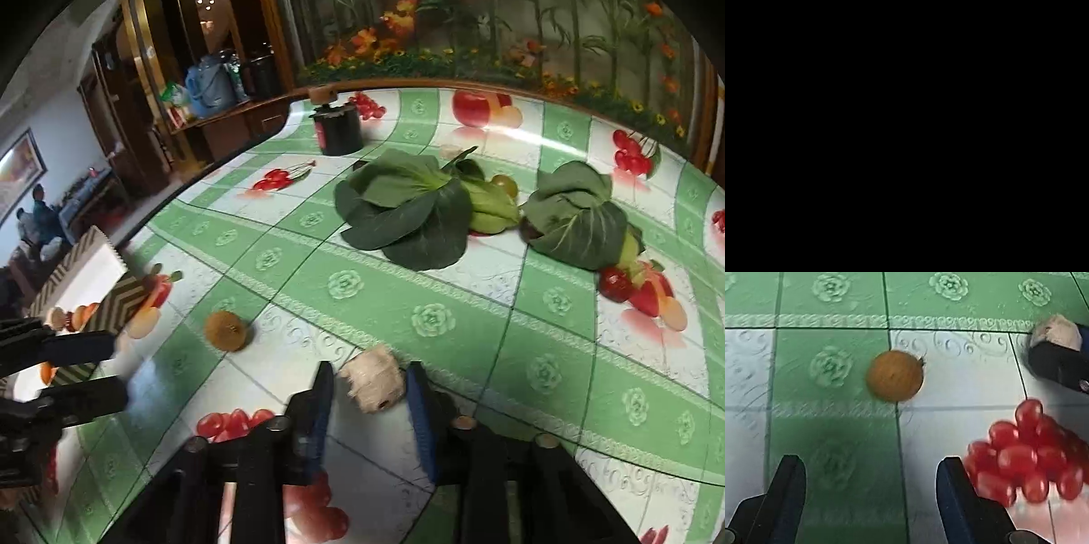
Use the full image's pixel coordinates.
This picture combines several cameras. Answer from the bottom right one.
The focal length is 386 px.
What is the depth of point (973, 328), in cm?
20.5
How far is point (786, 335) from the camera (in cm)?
19.3
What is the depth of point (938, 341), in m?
0.198
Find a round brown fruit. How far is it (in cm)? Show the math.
Pixel: (894, 375)
Edges: (867, 369), (922, 383)
Apparent size = sqrt((922 - 867)^2 + (383 - 369)^2) = 57 px
True size ≈ 2.5 cm
Depth = focal length * true size / apparent size = 386 * 2.5 / 57 = 16.9 cm
